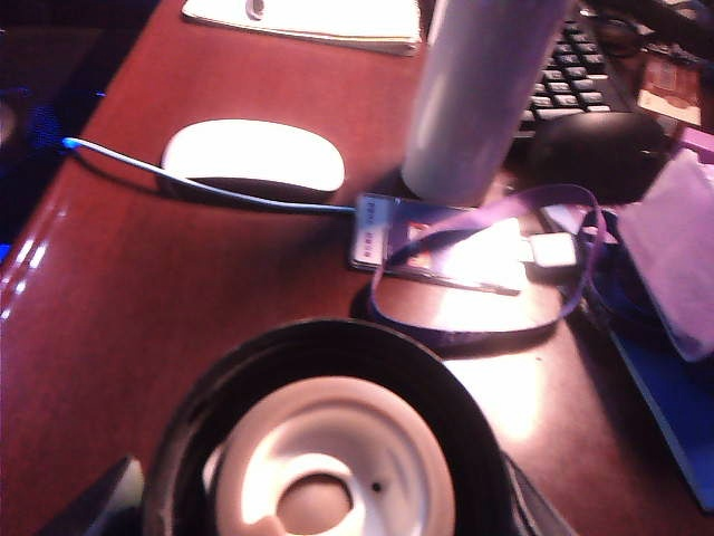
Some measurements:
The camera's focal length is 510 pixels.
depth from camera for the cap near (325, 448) approximately 9.4 centimeters
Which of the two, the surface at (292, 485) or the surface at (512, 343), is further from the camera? the surface at (512, 343)
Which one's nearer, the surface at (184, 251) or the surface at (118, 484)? the surface at (118, 484)
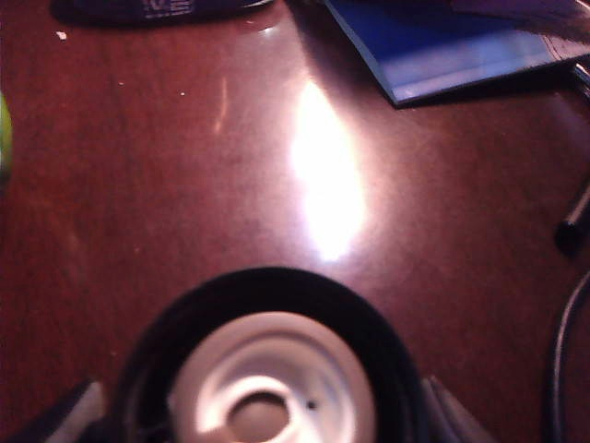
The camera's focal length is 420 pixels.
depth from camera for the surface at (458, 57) approximately 22.1 centimeters
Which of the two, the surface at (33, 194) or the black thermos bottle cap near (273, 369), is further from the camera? the surface at (33, 194)
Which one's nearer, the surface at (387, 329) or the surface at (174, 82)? the surface at (387, 329)
